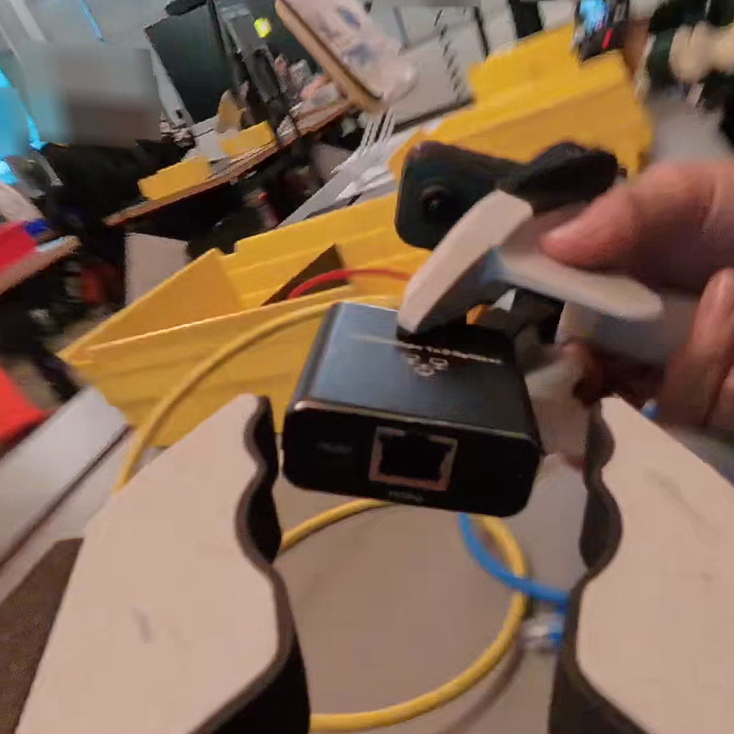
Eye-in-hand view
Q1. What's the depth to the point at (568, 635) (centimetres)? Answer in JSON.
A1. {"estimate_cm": 7.0}

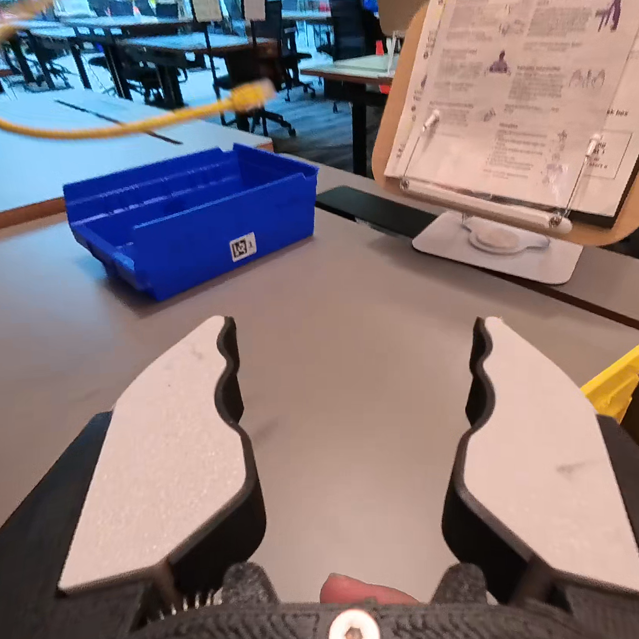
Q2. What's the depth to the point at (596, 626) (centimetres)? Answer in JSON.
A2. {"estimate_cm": 4.9}

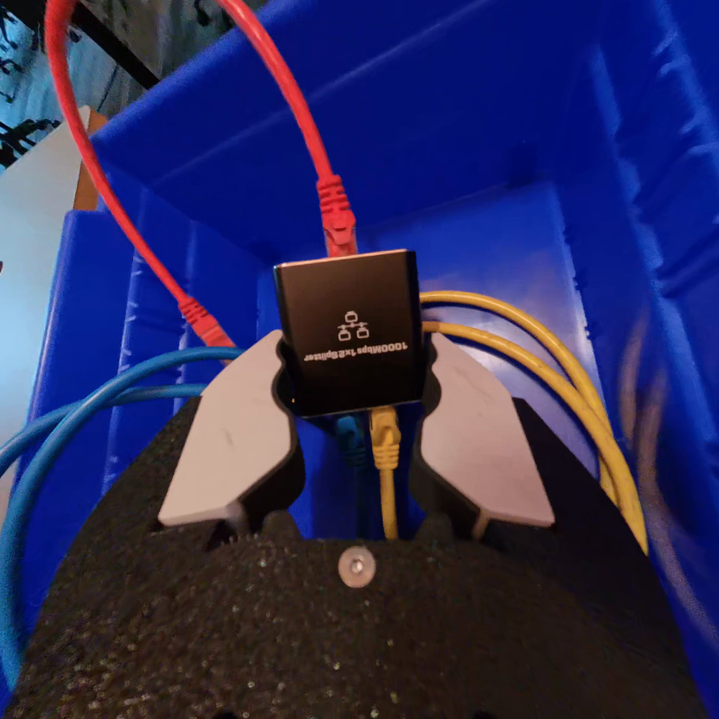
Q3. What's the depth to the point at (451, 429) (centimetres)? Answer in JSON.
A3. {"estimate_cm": 7.9}

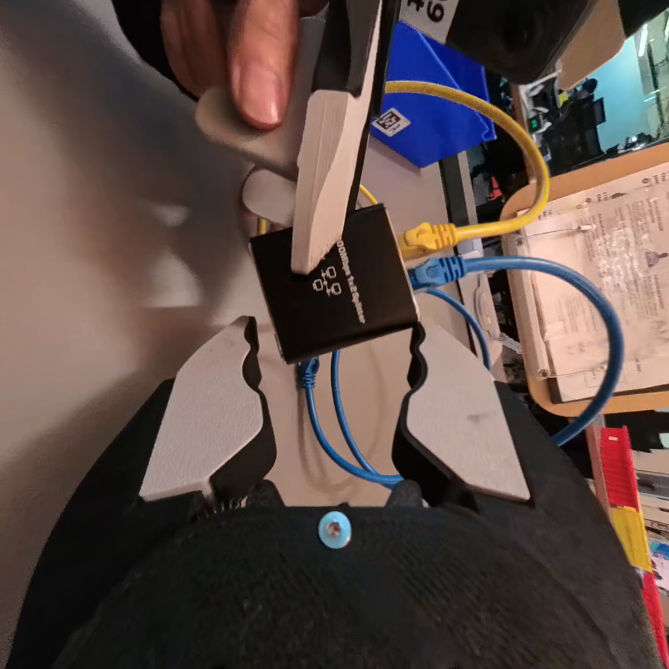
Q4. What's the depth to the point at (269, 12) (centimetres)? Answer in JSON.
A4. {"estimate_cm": 8.5}

